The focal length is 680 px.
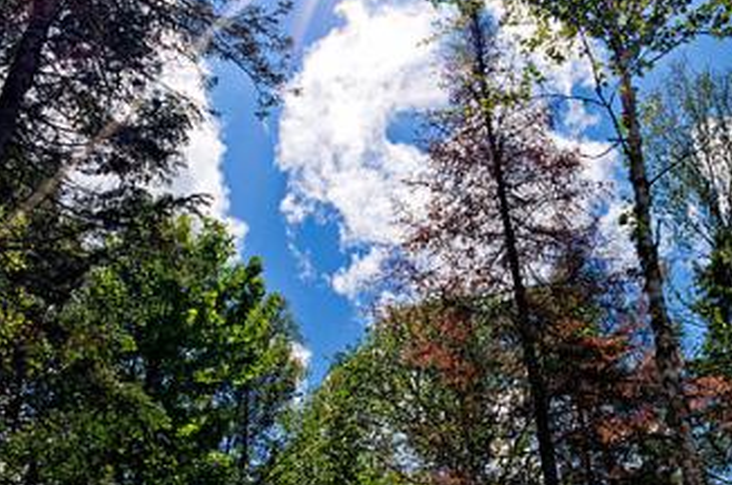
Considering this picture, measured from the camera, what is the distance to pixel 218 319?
16.4m

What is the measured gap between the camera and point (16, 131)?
992 centimetres

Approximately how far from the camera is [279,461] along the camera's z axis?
1725 cm

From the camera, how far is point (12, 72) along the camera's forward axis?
9.78m

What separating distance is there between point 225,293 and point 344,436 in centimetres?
498

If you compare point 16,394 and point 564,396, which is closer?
point 564,396

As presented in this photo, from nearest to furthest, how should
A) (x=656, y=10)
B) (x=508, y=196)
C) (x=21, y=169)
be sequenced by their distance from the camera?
(x=656, y=10)
(x=21, y=169)
(x=508, y=196)

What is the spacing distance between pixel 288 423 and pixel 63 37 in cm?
1247

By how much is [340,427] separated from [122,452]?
669cm

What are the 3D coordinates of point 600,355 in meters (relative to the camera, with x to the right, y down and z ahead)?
(4.00, 1.92, 10.95)

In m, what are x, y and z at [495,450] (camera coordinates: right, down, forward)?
(2.58, 4.06, 12.95)

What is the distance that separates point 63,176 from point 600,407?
30.0 feet

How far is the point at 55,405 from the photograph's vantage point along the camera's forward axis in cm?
1083

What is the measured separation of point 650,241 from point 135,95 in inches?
303

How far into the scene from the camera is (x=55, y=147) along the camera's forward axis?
10301 millimetres

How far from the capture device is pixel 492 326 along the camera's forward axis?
38.1 feet

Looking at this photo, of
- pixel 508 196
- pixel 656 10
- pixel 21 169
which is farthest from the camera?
pixel 508 196

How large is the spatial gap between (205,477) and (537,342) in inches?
309

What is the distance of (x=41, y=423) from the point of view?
358 inches

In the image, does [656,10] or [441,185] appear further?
[441,185]

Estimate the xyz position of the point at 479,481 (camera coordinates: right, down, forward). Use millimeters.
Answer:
(1945, 3990, 11080)

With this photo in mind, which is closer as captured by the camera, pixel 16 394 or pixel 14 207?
pixel 14 207

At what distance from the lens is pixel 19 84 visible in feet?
31.7
